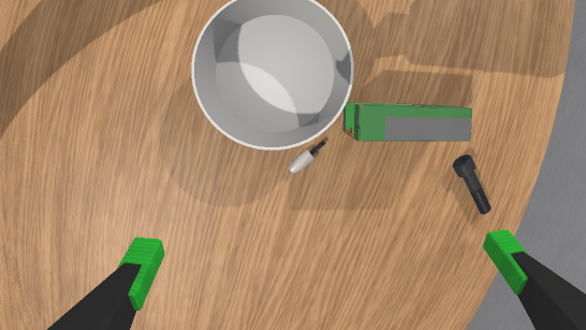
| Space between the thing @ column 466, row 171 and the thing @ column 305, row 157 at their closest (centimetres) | 11.2 centimeters |
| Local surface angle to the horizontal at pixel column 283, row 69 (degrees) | 0 deg |
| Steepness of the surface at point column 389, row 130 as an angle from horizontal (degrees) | 0 deg |
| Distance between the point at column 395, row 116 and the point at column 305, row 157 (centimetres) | 8.2 centimeters |
